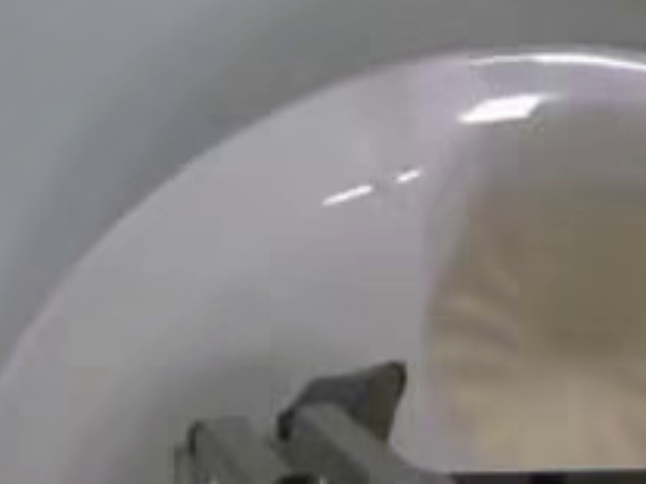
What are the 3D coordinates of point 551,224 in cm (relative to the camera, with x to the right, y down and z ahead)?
(6.0, -0.4, 26.7)

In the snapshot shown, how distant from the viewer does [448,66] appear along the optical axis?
0.863 feet

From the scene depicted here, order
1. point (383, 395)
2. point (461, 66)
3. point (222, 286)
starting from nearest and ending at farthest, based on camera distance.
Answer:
1. point (383, 395)
2. point (461, 66)
3. point (222, 286)

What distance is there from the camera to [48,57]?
0.315 metres

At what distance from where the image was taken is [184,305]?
0.955ft

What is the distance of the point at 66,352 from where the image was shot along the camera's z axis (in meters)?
0.289

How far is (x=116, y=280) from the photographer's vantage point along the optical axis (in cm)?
28.6

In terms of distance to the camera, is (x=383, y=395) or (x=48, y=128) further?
(x=48, y=128)

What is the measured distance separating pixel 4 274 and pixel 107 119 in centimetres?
5.2

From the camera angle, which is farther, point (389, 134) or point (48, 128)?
point (48, 128)

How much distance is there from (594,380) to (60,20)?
0.598 feet

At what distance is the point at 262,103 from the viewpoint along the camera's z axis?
0.991 ft

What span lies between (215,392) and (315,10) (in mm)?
110

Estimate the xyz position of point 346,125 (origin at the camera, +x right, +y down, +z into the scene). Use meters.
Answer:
(0.007, -0.031, 0.273)

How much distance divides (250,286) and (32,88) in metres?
0.087

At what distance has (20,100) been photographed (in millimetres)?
316

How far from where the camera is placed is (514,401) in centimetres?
26.9

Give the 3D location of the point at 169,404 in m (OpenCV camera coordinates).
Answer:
(-0.039, 0.043, 0.298)

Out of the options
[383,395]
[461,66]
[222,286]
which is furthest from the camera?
[222,286]

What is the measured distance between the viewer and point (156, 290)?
0.289m

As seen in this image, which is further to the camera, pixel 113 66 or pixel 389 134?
pixel 113 66

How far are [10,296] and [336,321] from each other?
93 millimetres

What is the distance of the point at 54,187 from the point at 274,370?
82mm
